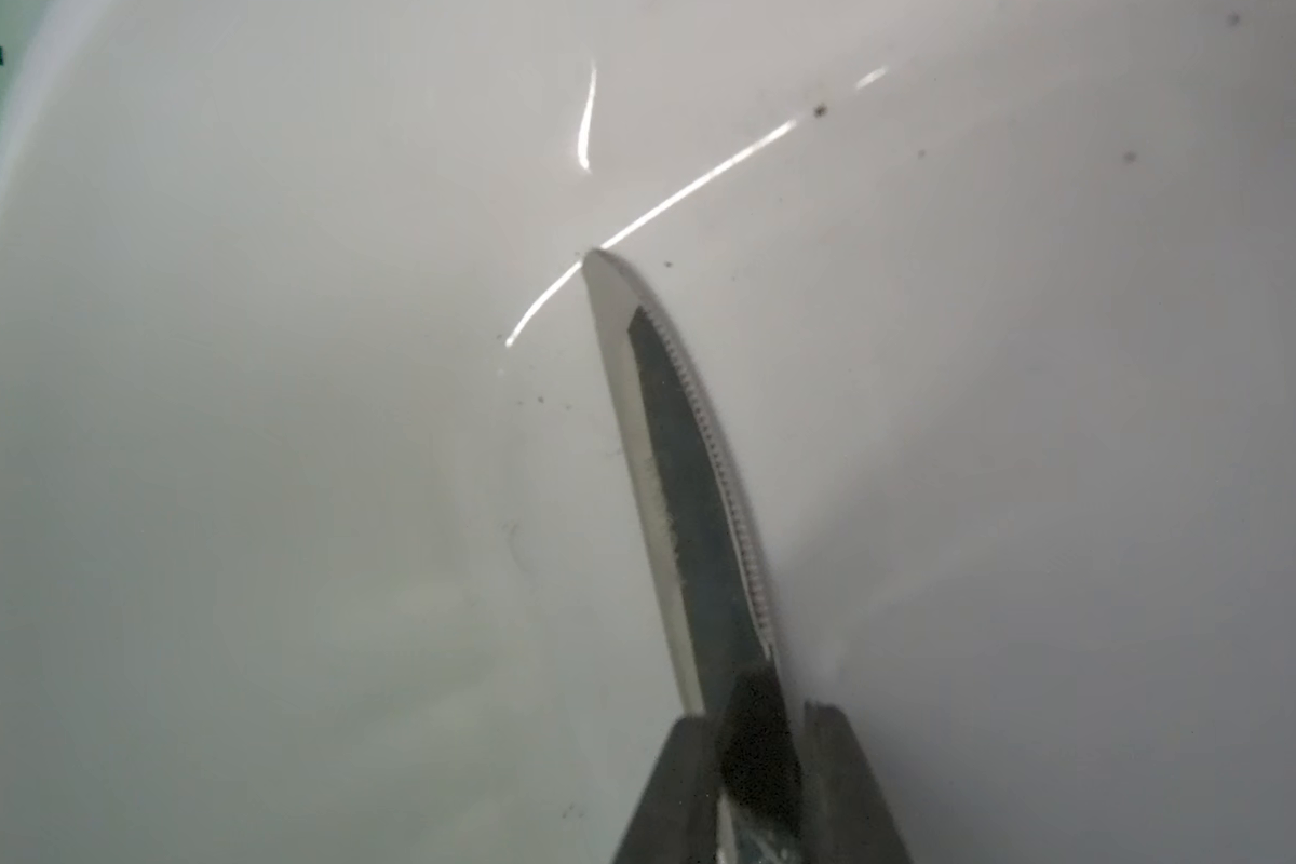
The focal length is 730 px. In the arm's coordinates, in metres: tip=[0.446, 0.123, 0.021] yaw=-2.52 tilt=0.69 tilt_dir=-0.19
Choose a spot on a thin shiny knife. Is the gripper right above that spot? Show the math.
Thin shiny knife: pixel (690, 501)
Spot straight below the gripper: (746, 751)
Offset right in the image ~ -0.010 m
Offset up in the image ~ 0.028 m
Image right, in the arm's axes = (cos(yaw), sin(yaw)) = (cos(-2.52), sin(-2.52)) = (-0.813, -0.582)
Image up, in the arm's axes = (-sin(yaw), cos(yaw)) = (0.582, -0.813)
Move = offset right * image right + offset up * image up = -0.010 * (-0.813, -0.582) + 0.028 * (0.582, -0.813) = (0.024, -0.017) m
Goal = tip + move = (0.446, 0.123) + (0.024, -0.017) = (0.470, 0.106) m
Length of the move = sqrt(0.024**2 + (-0.017)**2) = 0.029 m
Lined up (within 0.02 m)? 0.029 >= 0.02, so no
